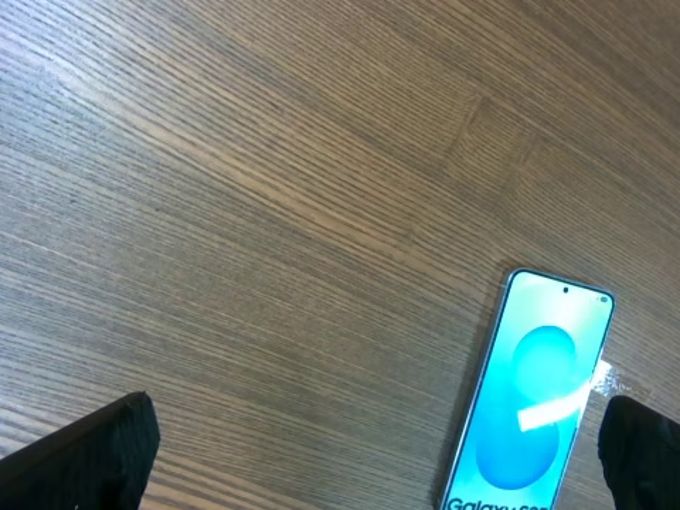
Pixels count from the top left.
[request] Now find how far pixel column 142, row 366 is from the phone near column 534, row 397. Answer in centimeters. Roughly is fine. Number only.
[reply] 20
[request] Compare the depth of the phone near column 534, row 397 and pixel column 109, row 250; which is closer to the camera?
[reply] pixel column 109, row 250
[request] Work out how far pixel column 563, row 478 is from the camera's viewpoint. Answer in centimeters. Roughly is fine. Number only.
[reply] 26
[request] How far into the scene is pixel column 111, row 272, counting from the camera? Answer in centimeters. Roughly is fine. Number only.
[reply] 20
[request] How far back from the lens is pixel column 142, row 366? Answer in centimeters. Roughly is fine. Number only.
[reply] 21
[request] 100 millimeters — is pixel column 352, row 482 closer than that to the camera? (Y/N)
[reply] N
